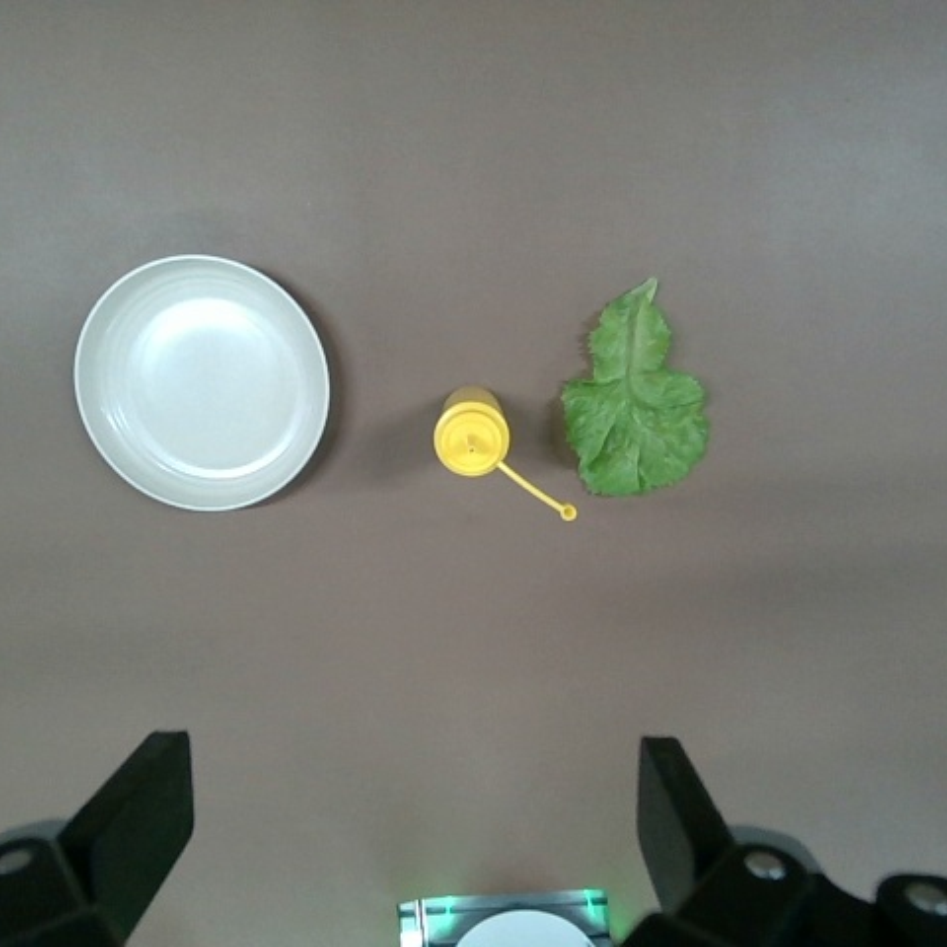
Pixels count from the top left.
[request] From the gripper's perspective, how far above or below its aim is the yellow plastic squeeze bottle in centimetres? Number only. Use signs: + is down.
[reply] -4.9
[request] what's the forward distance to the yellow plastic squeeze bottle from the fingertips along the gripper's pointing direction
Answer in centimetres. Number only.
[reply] 31.3
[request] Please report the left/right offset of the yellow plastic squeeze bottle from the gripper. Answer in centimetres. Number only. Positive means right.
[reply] +1.5
